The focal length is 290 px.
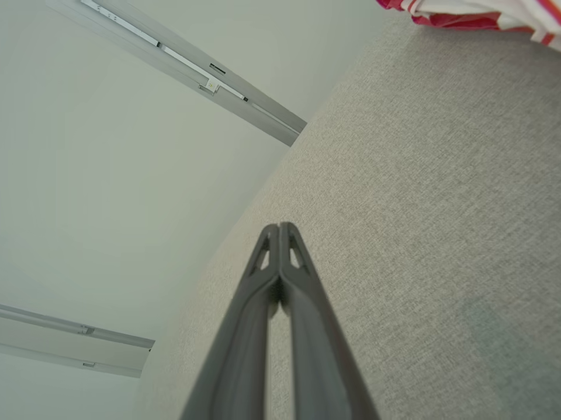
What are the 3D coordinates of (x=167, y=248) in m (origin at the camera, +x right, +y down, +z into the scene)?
(-0.342, 0.119, 0.859)

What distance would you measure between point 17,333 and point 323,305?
128.1cm

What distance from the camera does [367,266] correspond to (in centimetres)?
19.5

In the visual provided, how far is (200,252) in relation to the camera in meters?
0.885

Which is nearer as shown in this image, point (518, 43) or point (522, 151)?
point (522, 151)

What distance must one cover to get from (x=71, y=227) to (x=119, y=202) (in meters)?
0.169

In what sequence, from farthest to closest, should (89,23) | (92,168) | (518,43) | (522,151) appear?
(92,168) > (89,23) > (518,43) > (522,151)

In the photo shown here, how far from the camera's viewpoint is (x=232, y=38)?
0.578 metres

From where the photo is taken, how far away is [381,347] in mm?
166

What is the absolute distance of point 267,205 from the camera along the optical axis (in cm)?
38.2

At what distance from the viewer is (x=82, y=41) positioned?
1.763 feet

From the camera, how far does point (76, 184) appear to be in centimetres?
70.1

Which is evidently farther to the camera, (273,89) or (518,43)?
(273,89)

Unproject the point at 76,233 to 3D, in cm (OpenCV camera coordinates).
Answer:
(-57.5, 6.6, 78.4)

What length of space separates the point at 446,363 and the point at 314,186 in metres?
0.187

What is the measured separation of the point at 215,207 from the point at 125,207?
23.9cm

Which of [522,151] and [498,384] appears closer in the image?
[498,384]

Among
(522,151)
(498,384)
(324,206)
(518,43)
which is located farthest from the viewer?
(324,206)

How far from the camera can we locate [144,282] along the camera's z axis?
928mm

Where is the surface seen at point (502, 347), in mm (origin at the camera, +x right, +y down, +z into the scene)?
(94, 58, 122)

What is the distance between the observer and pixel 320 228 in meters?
0.253

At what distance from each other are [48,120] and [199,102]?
0.337 m

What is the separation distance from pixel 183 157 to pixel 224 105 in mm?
166
